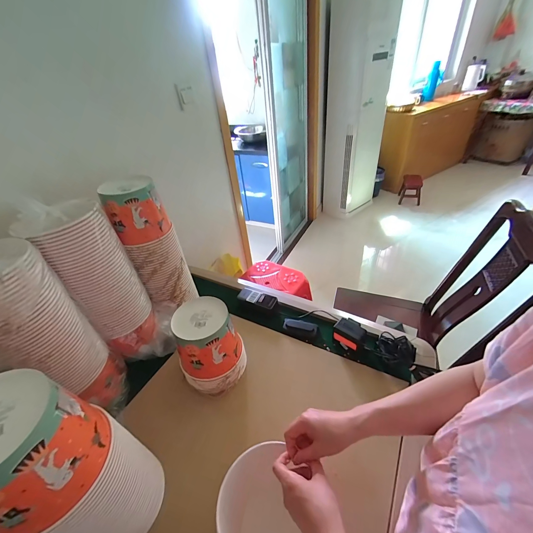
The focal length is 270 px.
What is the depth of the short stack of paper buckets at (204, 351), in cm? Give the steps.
Opposite edges: (197, 297), (223, 391)
Physical size ≈ 23.8 cm
Size in pixels = √((223 − 197)² + (391 − 297)²) = 98 px
Distance from the camera = focal length × physical size ÷ size in pixels = 270 × 23.8 ÷ 98 = 65.6 cm
